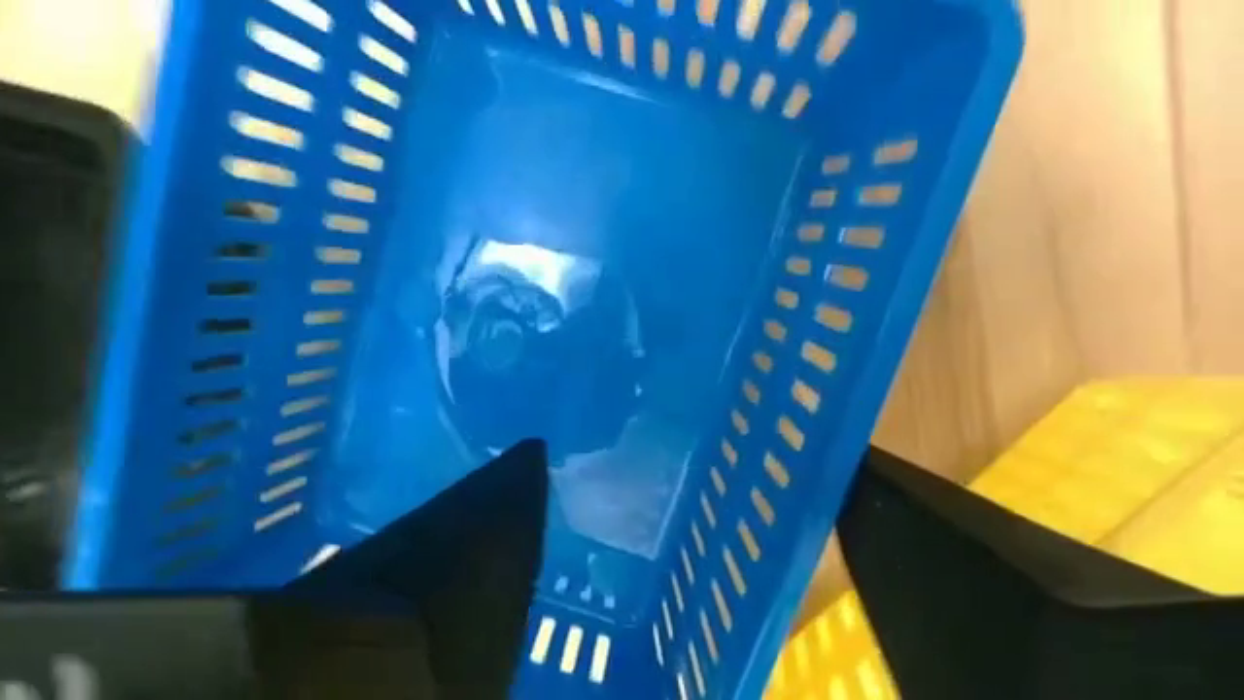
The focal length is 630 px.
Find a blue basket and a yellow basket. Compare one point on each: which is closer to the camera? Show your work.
Blue basket: at (564, 222), depth ≈ 14.4 cm
Yellow basket: at (1120, 473), depth ≈ 11.0 cm
Compare the depths: 11.0 < 14.4
Closer to the camera: yellow basket
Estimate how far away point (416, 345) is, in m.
0.151
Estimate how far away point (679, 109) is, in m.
0.138
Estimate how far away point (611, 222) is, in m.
0.144
